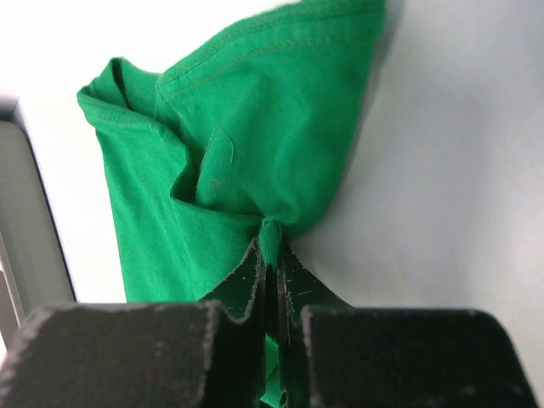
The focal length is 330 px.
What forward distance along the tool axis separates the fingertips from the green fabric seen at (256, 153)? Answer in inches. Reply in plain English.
1.0 inches more.
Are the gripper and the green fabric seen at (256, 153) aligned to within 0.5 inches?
No
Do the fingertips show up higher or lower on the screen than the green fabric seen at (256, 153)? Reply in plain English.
In the image, the fingertips appear lower than the green fabric seen at (256, 153).
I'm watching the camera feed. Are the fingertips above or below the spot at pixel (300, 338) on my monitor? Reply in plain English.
In the image, the fingertips are above the spot at pixel (300, 338).
